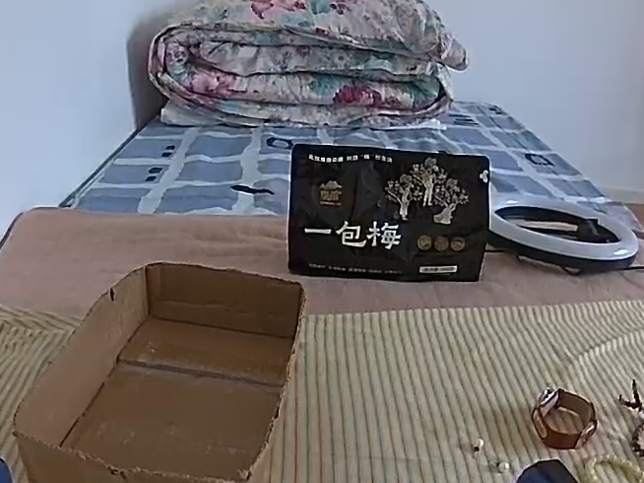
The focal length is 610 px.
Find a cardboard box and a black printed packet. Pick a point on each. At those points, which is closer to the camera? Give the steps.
Cardboard box: pixel (153, 415), depth: about 48.3 cm
Black printed packet: pixel (371, 210), depth: about 68.4 cm
Depths: 48.3 < 68.4
Closer: cardboard box
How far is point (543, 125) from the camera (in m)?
1.819
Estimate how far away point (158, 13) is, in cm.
153.6
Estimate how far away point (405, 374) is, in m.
0.539
